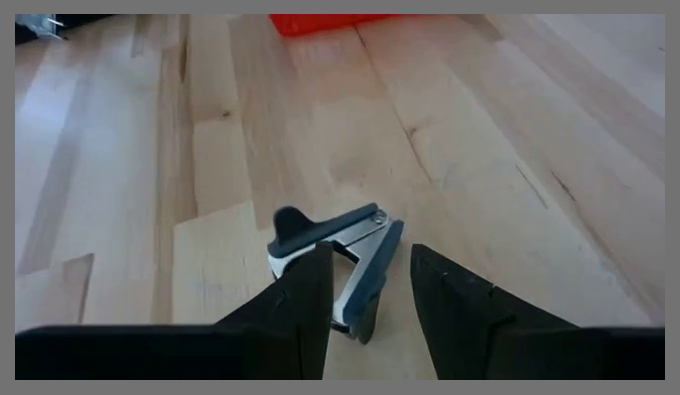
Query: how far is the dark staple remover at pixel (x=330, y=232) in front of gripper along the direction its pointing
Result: 2.9 centimeters
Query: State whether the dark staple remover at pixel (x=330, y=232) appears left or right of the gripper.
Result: Left
